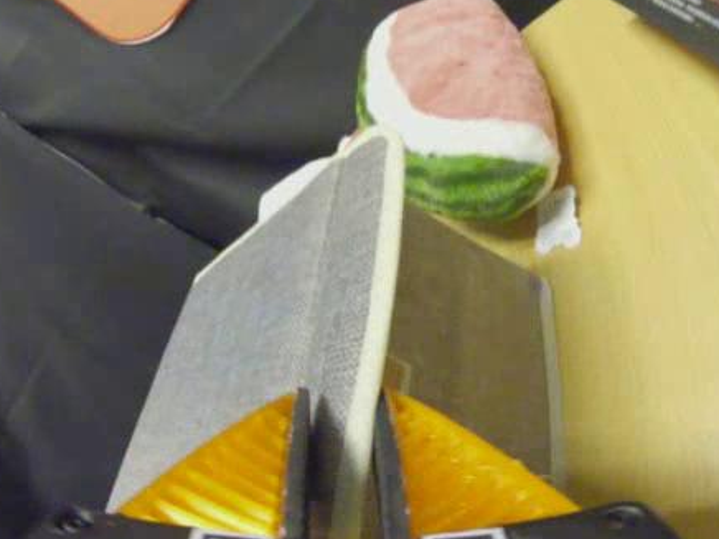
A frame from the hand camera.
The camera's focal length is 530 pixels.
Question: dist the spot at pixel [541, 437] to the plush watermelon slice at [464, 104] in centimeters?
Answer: 25.2

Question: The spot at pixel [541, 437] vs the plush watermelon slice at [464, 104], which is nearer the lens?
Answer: spot at pixel [541, 437]

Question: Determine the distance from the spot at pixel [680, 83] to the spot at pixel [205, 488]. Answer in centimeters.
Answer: 41.5

